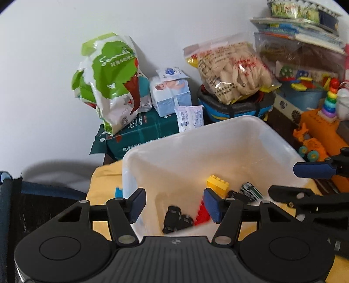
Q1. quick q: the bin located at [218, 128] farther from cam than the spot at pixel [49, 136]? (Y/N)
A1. N

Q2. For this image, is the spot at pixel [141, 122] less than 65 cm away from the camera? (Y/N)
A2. Y

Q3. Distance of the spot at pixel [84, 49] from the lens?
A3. 34.7 cm

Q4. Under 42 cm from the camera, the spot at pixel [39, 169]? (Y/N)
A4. N

